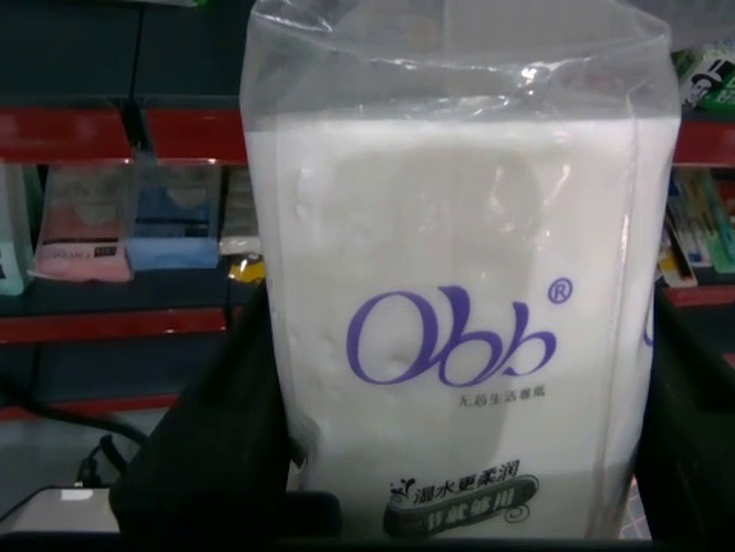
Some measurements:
The depth at the point at [150, 115] is 13.5 inches.
The depth at the point at [11, 137] is 13.6 inches.
The depth at the point at [175, 322] is 28.9 inches.
